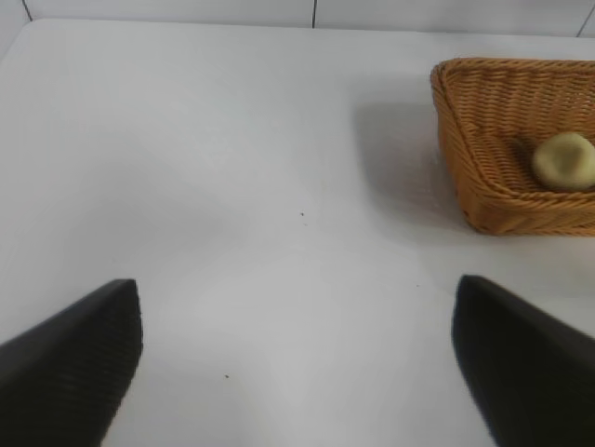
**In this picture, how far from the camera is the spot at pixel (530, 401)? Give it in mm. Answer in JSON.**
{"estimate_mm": 83}

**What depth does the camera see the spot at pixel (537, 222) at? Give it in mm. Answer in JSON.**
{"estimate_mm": 419}

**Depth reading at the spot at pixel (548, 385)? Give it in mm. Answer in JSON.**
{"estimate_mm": 77}

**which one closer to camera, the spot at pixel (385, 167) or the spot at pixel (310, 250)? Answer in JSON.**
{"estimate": "spot at pixel (310, 250)"}

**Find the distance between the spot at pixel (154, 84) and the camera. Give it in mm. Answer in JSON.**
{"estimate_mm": 576}

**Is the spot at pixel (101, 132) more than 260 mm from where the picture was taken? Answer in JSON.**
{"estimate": true}

